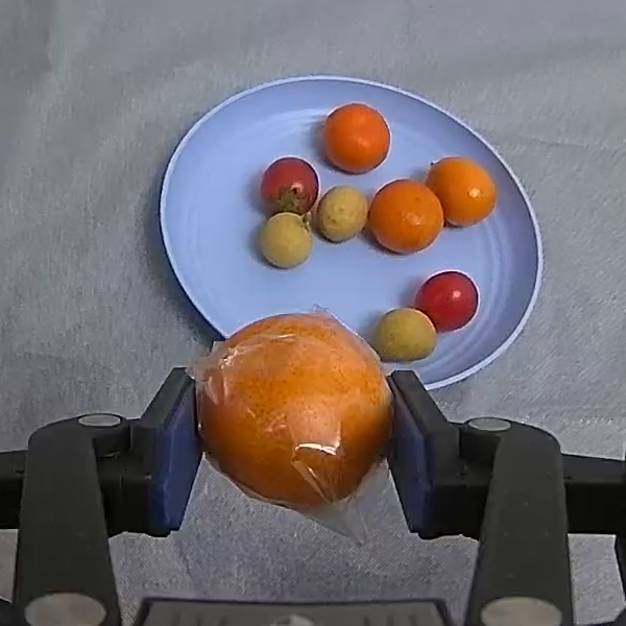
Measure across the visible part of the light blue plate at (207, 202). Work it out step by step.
True size ≈ 20.0 cm
Opposite edges: (164, 176), (541, 269)
Apparent size = √((541 - 164)² + (269 - 176)²) = 388 px
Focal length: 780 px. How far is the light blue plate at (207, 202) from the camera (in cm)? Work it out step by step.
Depth = focal length × true size / apparent size = 780 × 20.0 / 388 = 40.2 cm
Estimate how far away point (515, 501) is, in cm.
8.0
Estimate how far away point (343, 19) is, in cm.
52.2
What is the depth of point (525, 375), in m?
0.373
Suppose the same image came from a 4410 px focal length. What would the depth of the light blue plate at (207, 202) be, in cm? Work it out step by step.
Depth = focal length × true size / apparent size = 4410 × 20.0 / 388 = 227.3 cm
